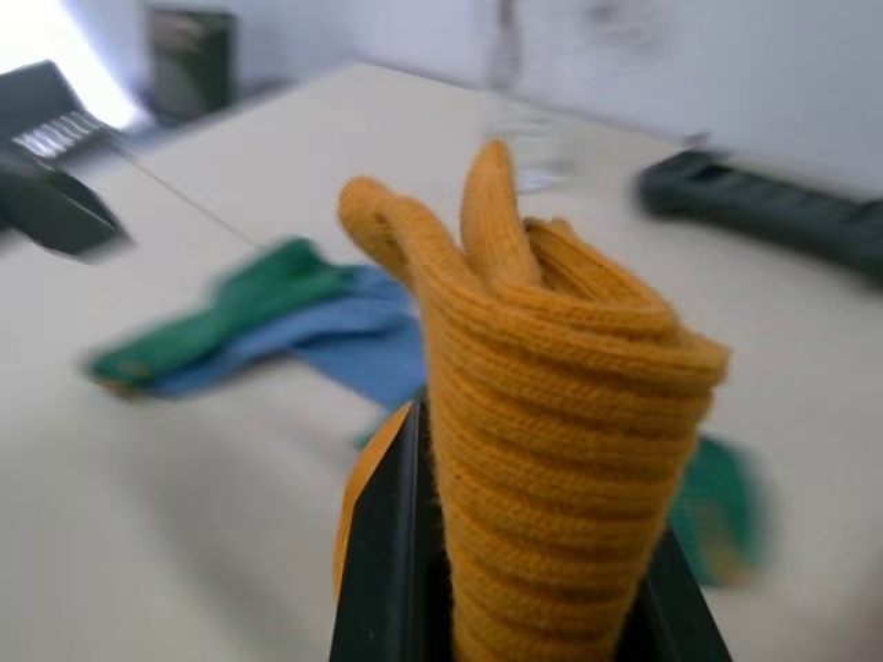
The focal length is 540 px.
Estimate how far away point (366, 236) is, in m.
0.08
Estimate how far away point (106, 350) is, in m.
0.40
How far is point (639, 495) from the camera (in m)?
0.06
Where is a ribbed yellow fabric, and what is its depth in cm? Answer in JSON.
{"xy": [571, 385], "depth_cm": 5.2}
